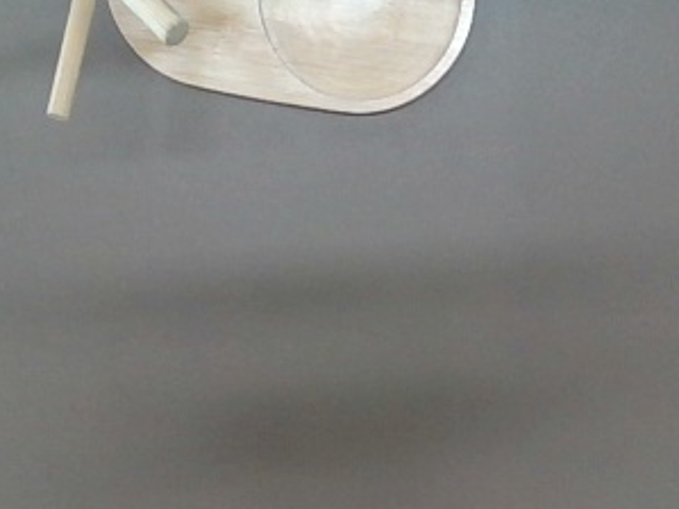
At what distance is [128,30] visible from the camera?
530 millimetres

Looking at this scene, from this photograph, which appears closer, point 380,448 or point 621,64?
point 621,64

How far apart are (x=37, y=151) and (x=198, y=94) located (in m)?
0.106

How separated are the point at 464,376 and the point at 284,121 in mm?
197

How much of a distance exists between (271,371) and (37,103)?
21.9cm

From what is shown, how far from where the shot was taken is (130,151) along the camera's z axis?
21.47 inches

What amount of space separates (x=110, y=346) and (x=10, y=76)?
6.92 inches

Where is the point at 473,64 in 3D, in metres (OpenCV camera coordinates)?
(0.081, -0.113, 0.533)

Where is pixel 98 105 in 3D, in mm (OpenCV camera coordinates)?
(-145, -89, 541)

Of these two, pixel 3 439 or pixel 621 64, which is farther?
pixel 3 439

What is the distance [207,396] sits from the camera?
1.872ft

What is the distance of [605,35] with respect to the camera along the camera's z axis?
0.529m

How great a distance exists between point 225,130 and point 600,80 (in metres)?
0.229

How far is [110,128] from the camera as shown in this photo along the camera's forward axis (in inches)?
21.38

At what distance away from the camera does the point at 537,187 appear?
54.5 cm

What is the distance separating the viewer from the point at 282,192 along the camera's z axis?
548 mm

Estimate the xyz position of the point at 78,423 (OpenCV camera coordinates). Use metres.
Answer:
(-0.171, 0.111, 0.575)

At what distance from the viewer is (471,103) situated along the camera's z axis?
537 millimetres

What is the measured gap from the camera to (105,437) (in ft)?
1.890

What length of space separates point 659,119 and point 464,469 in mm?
254
